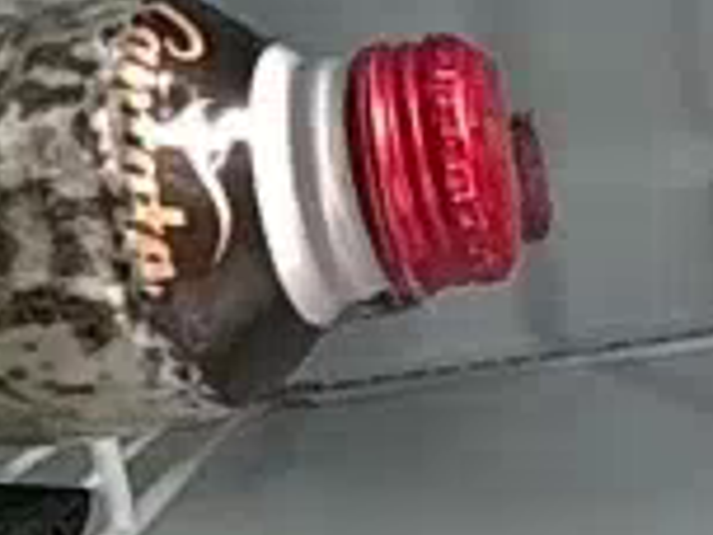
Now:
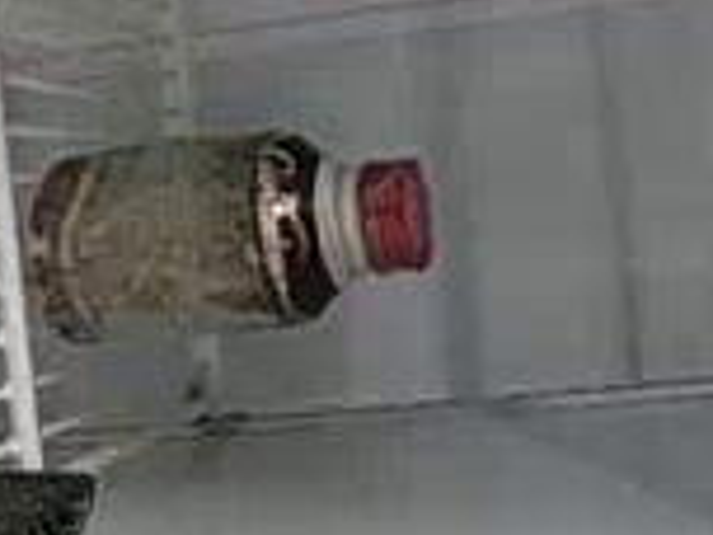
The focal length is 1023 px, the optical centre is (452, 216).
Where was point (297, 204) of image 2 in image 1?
moved
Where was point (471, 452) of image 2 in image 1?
[591, 429]
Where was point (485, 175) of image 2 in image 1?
[556, 102]
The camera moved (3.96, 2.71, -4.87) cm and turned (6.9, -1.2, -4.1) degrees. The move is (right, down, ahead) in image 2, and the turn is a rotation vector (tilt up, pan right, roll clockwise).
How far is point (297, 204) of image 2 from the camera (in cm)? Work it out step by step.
Same point in image 1: it moved, so can't triangulate
Depth by eye ≈ 32.1 cm
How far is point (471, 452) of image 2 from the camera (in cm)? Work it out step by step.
Same point in image 1: (591, 429)
Lens distortion: small
With the camera's turn undone = (591, 429) rotated by (-6.9, 1.2, 4.1) degrees = (597, 573)
Disparity in x = 597 − 471 = 126 px
Pixels from centre = 597 − 452 = 145 px
Depth = (focal length × move right − pixels from centre × move ahead) ÷ disparity = (1023 × 3.96 − 145 × (-4.87)) ÷ 126 = (4051.08 − (-706.15)) ÷ 126 = 4757.23 ÷ 126 = 37.8 cm
